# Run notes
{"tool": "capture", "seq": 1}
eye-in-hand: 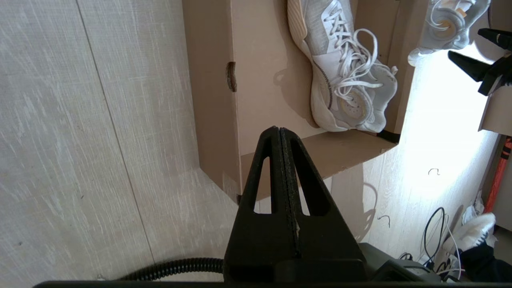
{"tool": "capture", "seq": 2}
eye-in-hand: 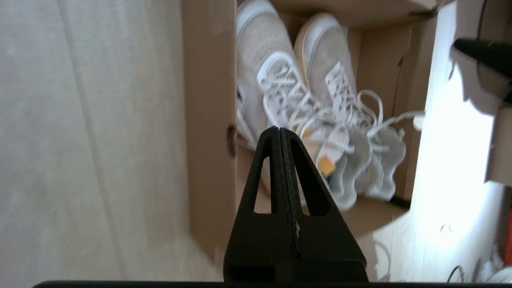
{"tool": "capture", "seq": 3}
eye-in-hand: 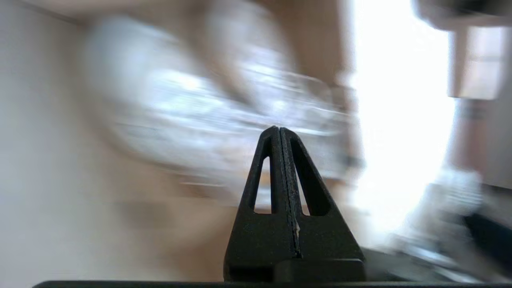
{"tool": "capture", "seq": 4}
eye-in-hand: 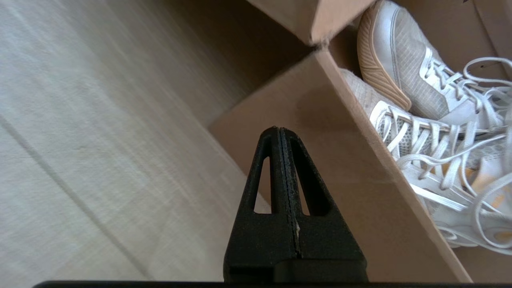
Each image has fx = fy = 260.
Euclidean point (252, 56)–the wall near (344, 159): 14.9 cm.
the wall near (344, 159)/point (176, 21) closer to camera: The wall near (344, 159).
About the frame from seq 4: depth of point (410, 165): 19.4 cm.
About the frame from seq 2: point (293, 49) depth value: 33.3 cm.
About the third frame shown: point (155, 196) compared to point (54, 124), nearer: Point (54, 124).
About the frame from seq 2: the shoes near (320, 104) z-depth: 31.4 cm.
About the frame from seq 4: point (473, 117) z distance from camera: 23.4 cm.
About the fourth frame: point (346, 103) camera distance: 9.9 cm.
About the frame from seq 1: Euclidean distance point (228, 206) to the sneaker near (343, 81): 26.8 cm.
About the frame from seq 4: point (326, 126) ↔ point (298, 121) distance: 1.6 cm.
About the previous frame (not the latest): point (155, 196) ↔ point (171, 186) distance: 2.2 cm.
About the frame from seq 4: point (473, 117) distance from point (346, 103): 21.3 cm.
